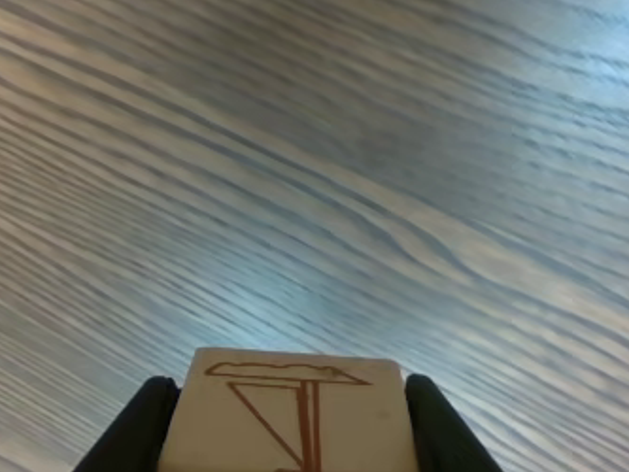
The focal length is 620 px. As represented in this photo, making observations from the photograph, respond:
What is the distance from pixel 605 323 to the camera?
0.588ft

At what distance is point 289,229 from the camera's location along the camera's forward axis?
186mm

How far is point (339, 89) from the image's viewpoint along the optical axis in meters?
0.167

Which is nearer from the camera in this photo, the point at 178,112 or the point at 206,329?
the point at 178,112

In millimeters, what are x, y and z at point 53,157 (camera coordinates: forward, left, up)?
(191, 84, 25)

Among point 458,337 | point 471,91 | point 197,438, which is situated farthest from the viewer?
point 458,337

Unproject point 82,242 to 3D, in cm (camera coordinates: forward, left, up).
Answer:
(20.1, 7.8, -0.2)

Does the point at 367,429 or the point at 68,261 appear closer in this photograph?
the point at 367,429

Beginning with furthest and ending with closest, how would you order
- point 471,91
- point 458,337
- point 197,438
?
point 458,337
point 471,91
point 197,438

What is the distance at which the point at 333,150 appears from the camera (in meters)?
0.174

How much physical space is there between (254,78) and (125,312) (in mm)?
94

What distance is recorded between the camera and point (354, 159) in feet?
0.571

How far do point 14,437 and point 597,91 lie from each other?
240mm

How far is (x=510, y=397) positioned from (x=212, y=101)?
127 millimetres

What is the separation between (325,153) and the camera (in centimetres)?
17.5

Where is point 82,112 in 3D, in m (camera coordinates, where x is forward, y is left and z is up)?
(0.183, 0.072, 0.038)

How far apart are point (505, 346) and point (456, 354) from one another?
1.4 cm

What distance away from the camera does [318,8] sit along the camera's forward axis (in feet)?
0.525

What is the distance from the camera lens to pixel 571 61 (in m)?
0.155

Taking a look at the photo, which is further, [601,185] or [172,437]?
[601,185]

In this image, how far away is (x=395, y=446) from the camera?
0.259 feet

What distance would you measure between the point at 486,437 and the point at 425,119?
103 mm

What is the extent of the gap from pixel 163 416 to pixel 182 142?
11.4 centimetres
